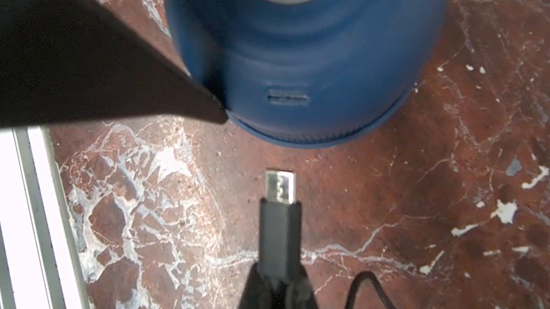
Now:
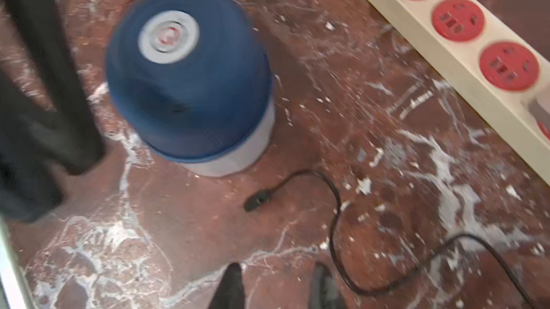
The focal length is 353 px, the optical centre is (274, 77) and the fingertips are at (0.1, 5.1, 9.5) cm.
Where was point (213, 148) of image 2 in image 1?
[313, 138]
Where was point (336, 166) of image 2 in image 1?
[470, 170]
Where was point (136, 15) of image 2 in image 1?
out of view
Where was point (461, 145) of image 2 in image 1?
out of view
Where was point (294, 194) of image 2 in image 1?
[399, 189]
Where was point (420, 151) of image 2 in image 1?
out of view
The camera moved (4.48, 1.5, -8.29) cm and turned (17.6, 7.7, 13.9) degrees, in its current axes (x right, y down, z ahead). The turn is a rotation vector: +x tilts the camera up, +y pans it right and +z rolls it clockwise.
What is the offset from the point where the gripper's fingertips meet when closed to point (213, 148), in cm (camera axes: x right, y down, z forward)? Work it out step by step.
Match in image 1: (313, 138)
Lens distortion: small
Corrected for the turn = (313, 138) rotated by (-17.6, -7.7, -13.9) degrees = (296, 251)
Parallax in y = 251 − 148 = 103 px
Pixels from centre = 251 − 77 = 174 px
Depth = (focal length × move down − pixels from centre × move ahead) ÷ parallax = (353 × 1.5 − 174 × (-8.29)) ÷ 103 = (529.5 − (-1442.46)) ÷ 103 = 1971.96 ÷ 103 = 19.1 cm
Right of the camera ≈ -3.3 cm
Down from the camera ≈ 3.6 cm
From the fingertips = (right, down, depth) − fingertips = (-3.3, 3.6, 19.1) − (0.1, 5.1, 9.5) = (-3.4, -1.5, 9.6) cm
Would the fingertips close on that exact spot? no
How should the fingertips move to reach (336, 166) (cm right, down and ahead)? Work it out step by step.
Match in image 1: (470, 170)
Lens distortion: small
Corrected for the turn = (470, 170) rotated by (-17.6, -7.7, -13.9) degrees = (460, 238)
Parallax in x = 460 − 336 = 124 px
Pixels from centre = 460 − 274 = 186 px
Depth = (focal length × move right − pixels from centre × move ahead) ÷ parallax = (353 × 4.48 − 186 × (-8.29)) ÷ 124 = (1581.44 − (-1541.94)) ÷ 124 = 3123.38 ÷ 124 = 25.2 cm
Right of the camera ≈ 4.5 cm
Down from the camera ≈ 5.9 cm
From the fingertips = (right, down, depth) − fingertips = (4.5, 5.9, 25.2) − (0.1, 5.1, 9.5) = (4.4, 0.8, 15.7) cm
Would the fingertips close on that exact spot? no
